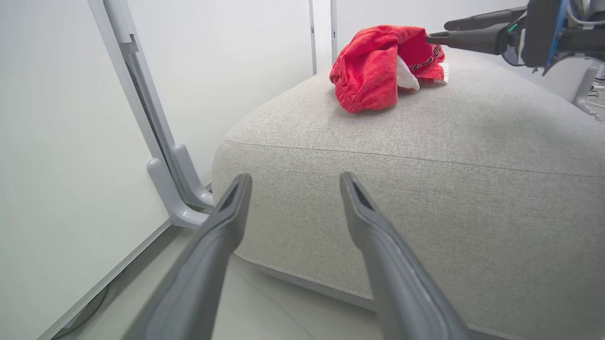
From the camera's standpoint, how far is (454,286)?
0.844 feet

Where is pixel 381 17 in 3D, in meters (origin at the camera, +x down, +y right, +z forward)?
(-0.721, 0.386, 1.126)

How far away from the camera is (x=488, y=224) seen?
0.717 ft

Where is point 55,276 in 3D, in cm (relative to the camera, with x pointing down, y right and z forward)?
(19.7, -43.0, 36.9)

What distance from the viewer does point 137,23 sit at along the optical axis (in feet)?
1.53

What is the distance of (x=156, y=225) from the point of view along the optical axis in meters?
0.56

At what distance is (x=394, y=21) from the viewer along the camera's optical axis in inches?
43.04

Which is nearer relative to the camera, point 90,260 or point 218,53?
point 90,260

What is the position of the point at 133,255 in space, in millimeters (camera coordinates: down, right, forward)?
(211, -385, 509)

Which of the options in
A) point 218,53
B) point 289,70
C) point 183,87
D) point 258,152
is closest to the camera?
point 258,152

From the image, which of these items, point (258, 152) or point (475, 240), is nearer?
point (475, 240)

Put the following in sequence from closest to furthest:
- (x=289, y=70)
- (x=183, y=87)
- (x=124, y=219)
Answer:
(x=124, y=219) → (x=183, y=87) → (x=289, y=70)

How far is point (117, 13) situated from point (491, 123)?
651 millimetres

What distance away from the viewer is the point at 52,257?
36.5cm

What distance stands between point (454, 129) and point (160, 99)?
23.37 inches

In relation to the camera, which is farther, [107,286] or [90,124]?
[107,286]

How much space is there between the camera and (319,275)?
0.35 m

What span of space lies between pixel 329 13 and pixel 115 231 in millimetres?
1353

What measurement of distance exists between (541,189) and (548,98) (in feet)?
0.59

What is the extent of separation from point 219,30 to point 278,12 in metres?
0.42

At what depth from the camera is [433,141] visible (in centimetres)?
24.9

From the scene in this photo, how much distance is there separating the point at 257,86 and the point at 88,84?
0.58 m

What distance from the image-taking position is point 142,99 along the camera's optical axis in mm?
504
